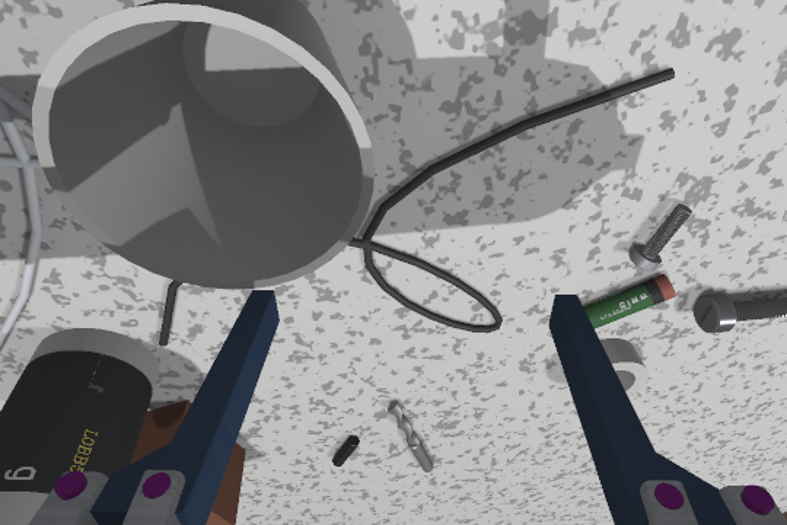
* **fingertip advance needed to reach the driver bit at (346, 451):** 11cm.
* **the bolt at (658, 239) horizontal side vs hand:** Right.
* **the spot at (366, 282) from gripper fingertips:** 12cm.
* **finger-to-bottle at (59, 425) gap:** 18cm.
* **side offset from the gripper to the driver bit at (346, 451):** Left: 5cm.
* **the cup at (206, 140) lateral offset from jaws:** Left: 7cm.
